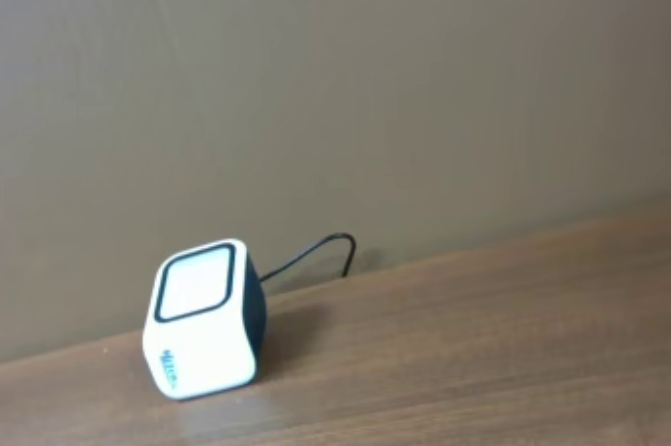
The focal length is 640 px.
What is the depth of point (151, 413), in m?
0.53
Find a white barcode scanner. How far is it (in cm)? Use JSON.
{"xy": [210, 310], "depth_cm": 51.2}
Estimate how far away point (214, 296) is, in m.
0.52
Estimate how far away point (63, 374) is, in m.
0.66
